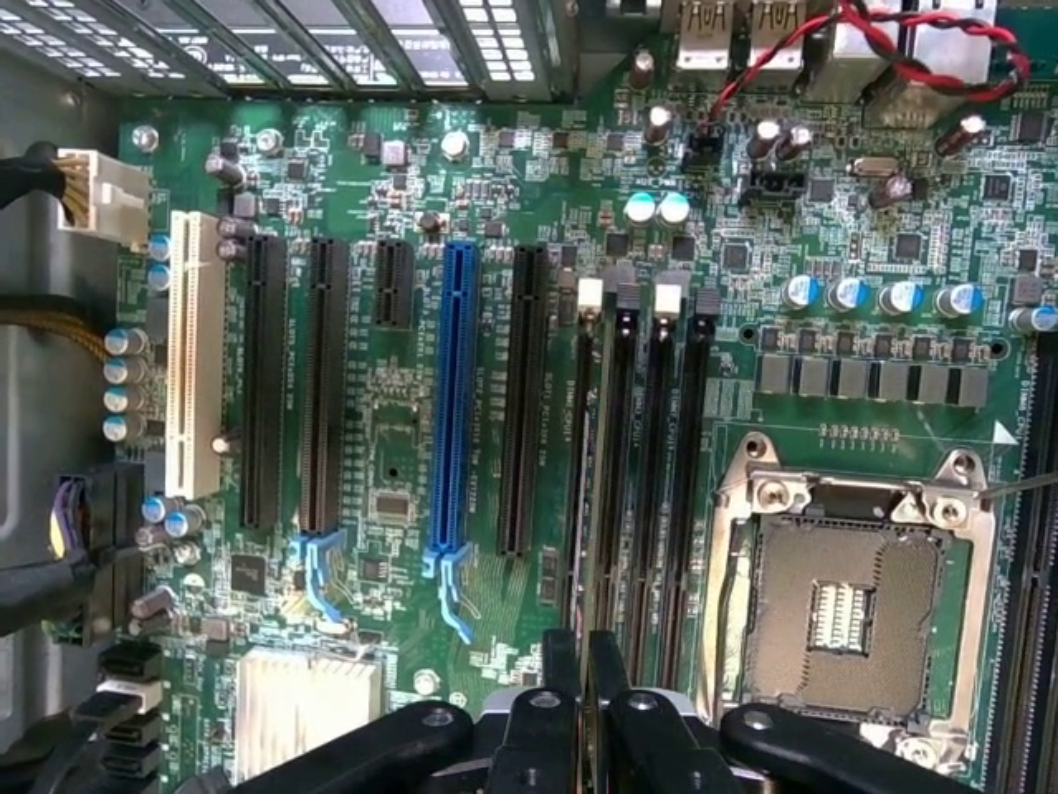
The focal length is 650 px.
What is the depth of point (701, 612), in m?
0.193
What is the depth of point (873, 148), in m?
0.179
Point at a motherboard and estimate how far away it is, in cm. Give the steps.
Position in the image: (480, 376)
Edges: (111, 418), (1032, 414)
Size in the image = √((1032 − 111)² + (418 − 414)²) = 921 px
Real size ≈ 27.3 cm
Depth = focal length × real size / size in the image = 650 × 27.3 / 921 = 19.3 cm
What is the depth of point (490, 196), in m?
0.194
